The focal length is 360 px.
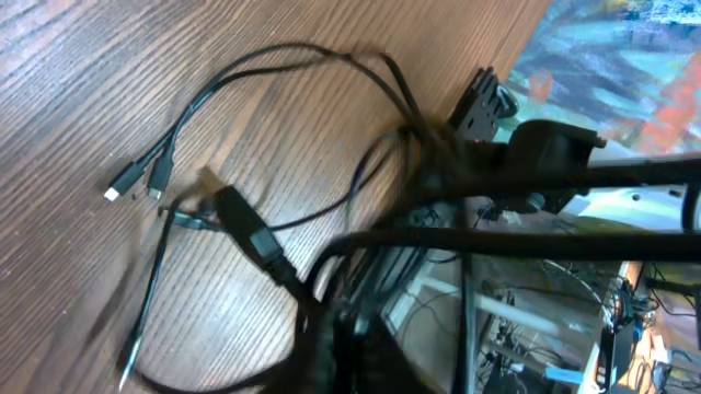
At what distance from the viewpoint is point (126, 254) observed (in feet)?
0.84

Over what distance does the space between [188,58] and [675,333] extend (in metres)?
2.07

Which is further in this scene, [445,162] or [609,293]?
[609,293]

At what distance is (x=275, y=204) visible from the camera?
0.33 metres

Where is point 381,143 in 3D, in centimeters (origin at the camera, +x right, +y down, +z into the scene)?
(3.4, -6.0, 39.8)

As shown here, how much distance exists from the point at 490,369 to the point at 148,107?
2854mm

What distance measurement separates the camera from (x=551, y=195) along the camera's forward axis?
1.098ft

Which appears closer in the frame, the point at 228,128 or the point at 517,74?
the point at 228,128

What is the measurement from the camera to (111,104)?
0.784 feet

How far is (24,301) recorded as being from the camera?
225 millimetres

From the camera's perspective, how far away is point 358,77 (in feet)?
1.20

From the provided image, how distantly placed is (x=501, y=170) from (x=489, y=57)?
231 mm

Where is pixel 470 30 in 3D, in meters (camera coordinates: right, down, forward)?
(0.158, -0.222, 0.469)

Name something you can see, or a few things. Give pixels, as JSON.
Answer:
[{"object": "thicker plug", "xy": [252, 236]}]

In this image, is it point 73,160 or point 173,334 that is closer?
point 73,160

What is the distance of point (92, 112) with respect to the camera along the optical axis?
9.18 inches

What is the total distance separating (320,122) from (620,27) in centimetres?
81.9

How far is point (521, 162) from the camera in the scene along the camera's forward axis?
0.33 meters
